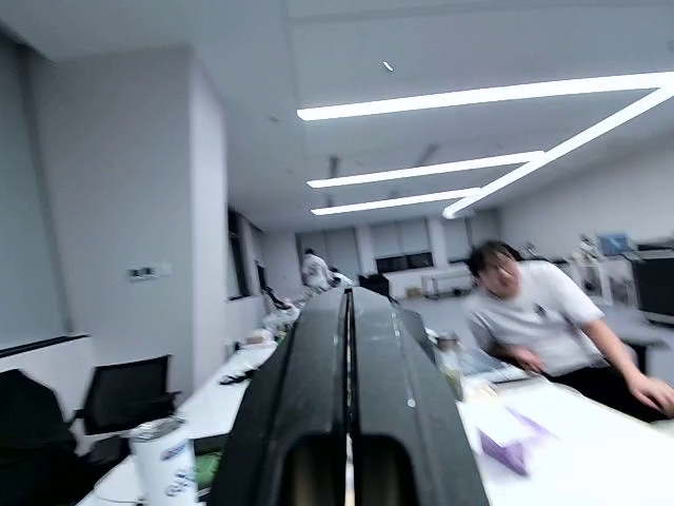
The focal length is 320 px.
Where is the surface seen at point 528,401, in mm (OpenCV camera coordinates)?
(466, 316, 811)

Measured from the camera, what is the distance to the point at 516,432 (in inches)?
22.22

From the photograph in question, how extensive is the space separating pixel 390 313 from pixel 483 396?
90.9 centimetres

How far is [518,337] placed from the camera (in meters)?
1.389

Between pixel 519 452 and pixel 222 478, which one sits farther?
pixel 519 452

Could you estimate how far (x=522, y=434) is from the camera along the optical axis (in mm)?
558

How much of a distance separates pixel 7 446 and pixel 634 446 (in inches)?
73.40

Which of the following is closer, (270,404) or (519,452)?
(270,404)

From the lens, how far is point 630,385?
3.427 feet

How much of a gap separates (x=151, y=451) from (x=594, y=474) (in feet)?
2.358

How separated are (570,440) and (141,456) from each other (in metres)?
0.774

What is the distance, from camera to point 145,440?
1.696ft

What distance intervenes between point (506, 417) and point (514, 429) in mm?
35

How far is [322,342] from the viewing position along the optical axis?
7.0 cm

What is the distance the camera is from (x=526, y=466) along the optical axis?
54.4 centimetres

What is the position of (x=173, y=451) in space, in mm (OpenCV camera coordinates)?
(-279, 286, 523)

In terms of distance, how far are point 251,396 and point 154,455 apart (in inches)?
23.31

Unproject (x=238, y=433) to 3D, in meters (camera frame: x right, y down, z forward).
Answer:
(-0.018, 0.027, 0.055)

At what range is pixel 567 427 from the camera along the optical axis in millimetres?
672

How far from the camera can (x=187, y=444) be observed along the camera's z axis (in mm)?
553
